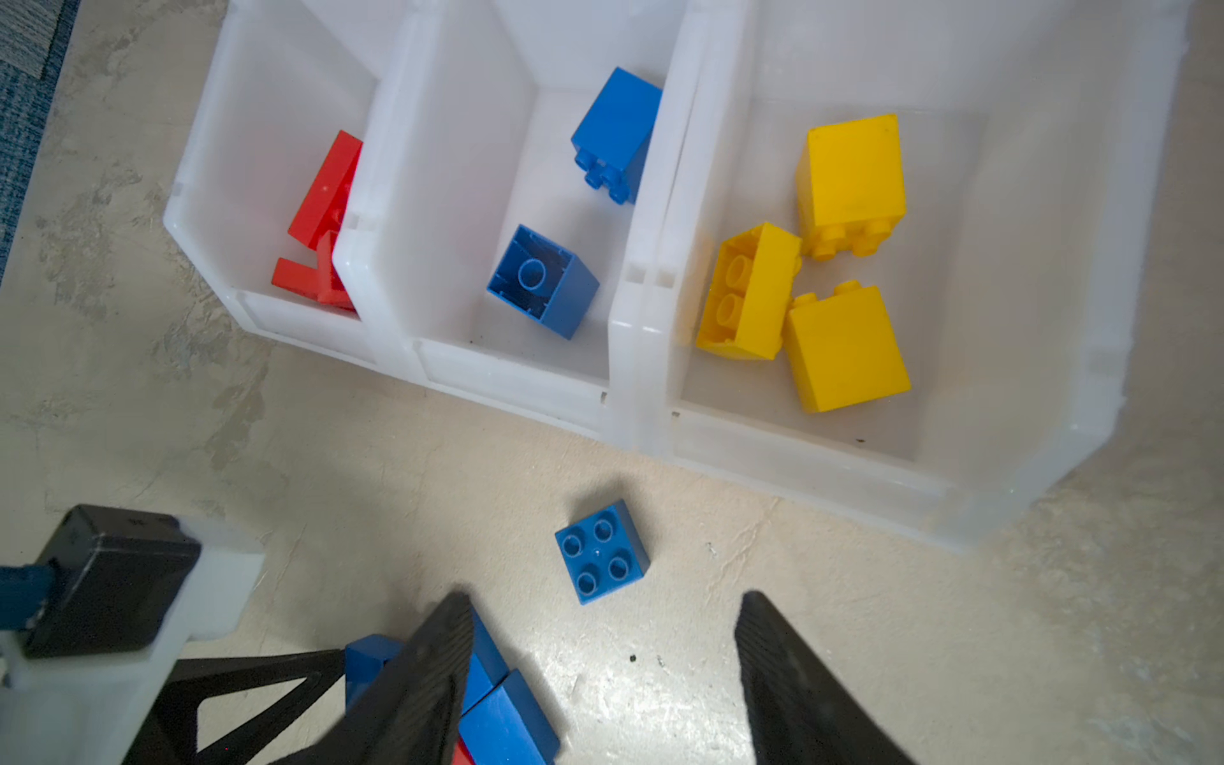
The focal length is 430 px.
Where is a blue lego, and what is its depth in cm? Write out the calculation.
Location: (546, 282)
Edge pixels: (502, 259), (588, 306)
Size in pixels = sqrt((588 - 502)^2 + (306 - 259)^2) = 98 px
Actual size ≈ 4.6 cm
Depth = focal length * actual size / size in pixels = 430 * 4.6 / 98 = 20.2 cm
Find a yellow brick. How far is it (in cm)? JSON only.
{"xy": [848, 173], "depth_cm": 17.0}
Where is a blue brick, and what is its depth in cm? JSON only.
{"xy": [609, 139], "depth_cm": 20.1}
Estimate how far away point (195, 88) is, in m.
0.348
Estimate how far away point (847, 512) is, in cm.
15.9
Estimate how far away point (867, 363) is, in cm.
16.1
